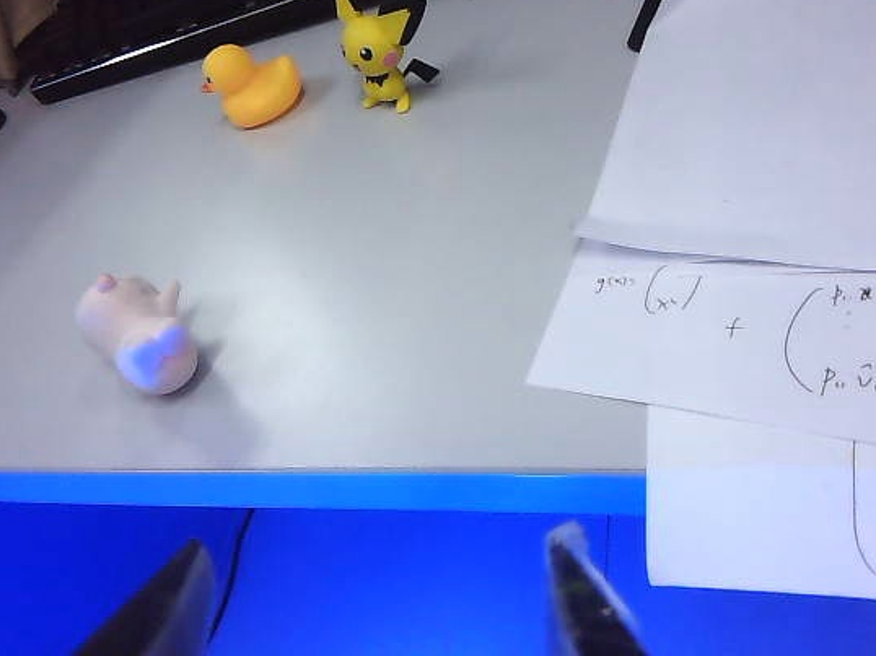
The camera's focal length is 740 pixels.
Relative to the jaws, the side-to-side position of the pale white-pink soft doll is 4.4 inches left.
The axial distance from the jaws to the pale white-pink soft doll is 6.3 inches.
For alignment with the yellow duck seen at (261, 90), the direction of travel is left.
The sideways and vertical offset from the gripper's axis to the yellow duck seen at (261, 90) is 4.0 inches left and 2.1 inches down.
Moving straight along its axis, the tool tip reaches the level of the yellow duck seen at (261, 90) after 13.5 inches.
